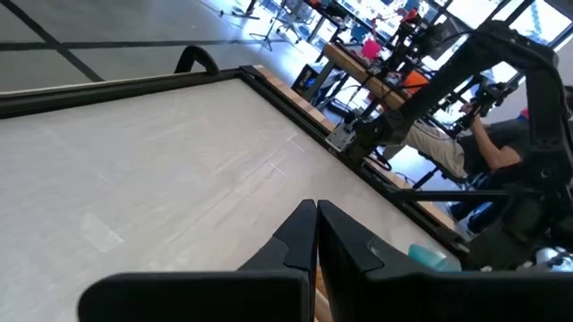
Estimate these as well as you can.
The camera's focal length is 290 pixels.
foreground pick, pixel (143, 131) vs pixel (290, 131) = pixel (143, 131)
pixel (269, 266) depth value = 6.0 cm
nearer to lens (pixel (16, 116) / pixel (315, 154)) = pixel (16, 116)
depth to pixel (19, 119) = 32.1 cm
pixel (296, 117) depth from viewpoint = 73.7 cm
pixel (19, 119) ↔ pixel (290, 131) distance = 49.3 cm
